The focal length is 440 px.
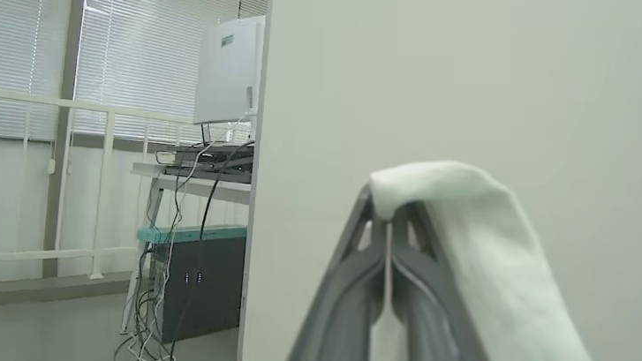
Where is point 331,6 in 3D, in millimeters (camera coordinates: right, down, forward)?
(24, -397, 991)

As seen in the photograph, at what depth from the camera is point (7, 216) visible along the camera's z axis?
2.33 meters

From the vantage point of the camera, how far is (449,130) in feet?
2.33

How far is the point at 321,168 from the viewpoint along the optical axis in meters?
0.94

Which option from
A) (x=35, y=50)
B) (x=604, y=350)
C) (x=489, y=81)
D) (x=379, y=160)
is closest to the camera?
(x=604, y=350)

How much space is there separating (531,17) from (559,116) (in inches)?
6.76

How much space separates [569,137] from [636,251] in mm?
174

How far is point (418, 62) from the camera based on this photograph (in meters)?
0.78

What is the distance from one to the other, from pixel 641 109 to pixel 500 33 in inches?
9.95

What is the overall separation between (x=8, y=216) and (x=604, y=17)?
8.617 ft

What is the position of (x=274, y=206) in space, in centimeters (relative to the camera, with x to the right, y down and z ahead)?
(-10.5, 5.9, 102.6)

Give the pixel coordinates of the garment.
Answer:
(490, 273)

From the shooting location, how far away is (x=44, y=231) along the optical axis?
2361mm

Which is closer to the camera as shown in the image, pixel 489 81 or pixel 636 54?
pixel 636 54

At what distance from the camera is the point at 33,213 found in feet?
7.79

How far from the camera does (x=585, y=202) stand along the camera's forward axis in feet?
1.75

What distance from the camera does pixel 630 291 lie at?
480 millimetres

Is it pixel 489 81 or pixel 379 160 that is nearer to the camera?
pixel 489 81
